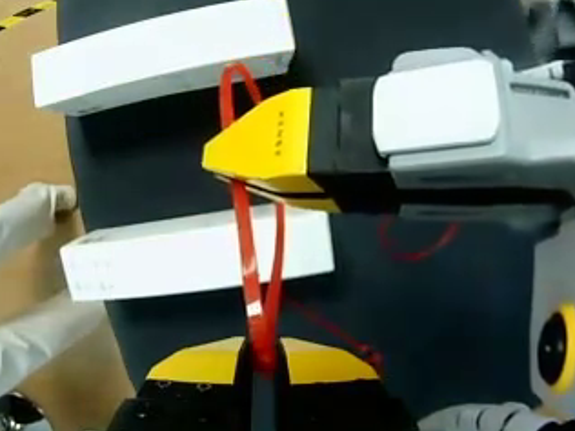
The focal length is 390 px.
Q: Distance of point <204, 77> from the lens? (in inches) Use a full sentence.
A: The range from the camera to point <204, 77> is 15.3 inches.
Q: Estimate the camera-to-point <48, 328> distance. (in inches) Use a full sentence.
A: The camera is separated from point <48, 328> by 34.8 inches.
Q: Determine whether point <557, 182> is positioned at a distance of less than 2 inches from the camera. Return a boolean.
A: False
